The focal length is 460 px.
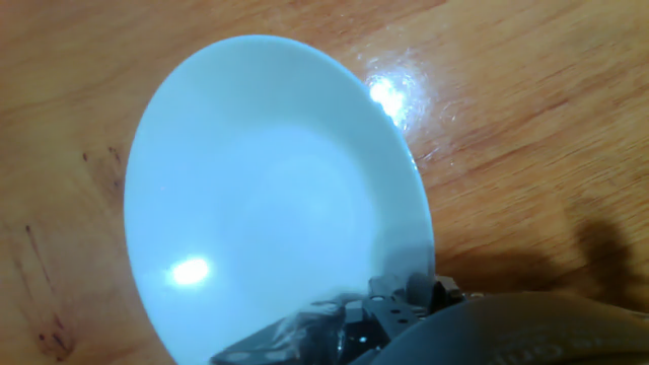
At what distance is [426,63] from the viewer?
28.4cm

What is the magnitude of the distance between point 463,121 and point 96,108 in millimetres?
242

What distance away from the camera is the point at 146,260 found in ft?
0.79

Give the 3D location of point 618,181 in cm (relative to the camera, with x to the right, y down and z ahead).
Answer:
(16.9, -0.2, 27.1)

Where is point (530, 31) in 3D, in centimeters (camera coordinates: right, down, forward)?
(12.0, -9.2, 27.7)

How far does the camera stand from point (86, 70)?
31.3cm

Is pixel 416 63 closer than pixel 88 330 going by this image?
Yes

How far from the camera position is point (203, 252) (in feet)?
0.82

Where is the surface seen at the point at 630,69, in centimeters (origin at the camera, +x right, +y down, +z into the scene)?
(17.5, -6.8, 27.0)

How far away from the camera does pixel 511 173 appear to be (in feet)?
0.91

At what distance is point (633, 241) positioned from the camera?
10.63 inches

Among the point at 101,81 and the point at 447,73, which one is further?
the point at 101,81

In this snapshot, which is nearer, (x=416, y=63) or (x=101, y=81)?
(x=416, y=63)

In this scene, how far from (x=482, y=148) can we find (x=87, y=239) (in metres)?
0.27

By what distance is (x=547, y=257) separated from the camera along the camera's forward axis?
276mm

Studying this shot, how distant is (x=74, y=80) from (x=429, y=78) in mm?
238

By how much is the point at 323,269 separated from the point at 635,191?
0.617 feet

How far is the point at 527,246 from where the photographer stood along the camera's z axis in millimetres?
278

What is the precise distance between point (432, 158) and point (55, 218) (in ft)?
0.84

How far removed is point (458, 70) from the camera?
0.28 m

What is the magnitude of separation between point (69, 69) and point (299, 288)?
8.69 inches
